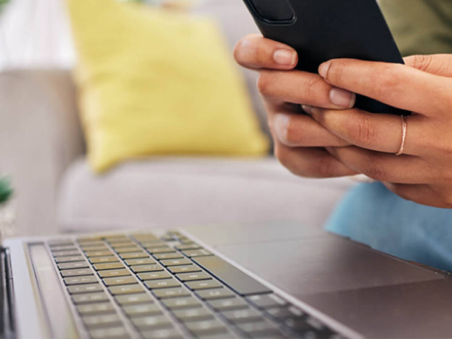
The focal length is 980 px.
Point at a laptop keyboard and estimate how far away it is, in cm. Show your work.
Position in the image: (170, 292)
Opposite edges: (58, 266), (337, 336)
Size in pixels = √((337 - 58)² + (336 - 266)²) = 288 px
Physical size ≈ 17.8 cm
Distance from the camera = focal length × physical size / size in pixels = 980 × 17.8 / 288 = 60.6 cm
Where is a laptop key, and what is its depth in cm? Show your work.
Position in the image: (231, 276)
Opposite edges: (195, 257), (269, 292)
Size in pixels = √((269 - 195)² + (292 - 257)²) = 82 px
Physical size ≈ 5.4 cm
Distance from the camera = focal length × physical size / size in pixels = 980 × 5.4 / 82 = 64.5 cm
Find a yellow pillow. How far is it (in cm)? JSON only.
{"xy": [153, 80], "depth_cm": 170.6}
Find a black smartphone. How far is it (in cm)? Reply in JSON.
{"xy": [317, 11], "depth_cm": 66.4}
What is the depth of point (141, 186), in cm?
155.1
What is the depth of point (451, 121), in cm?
68.6
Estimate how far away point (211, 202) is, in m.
1.482
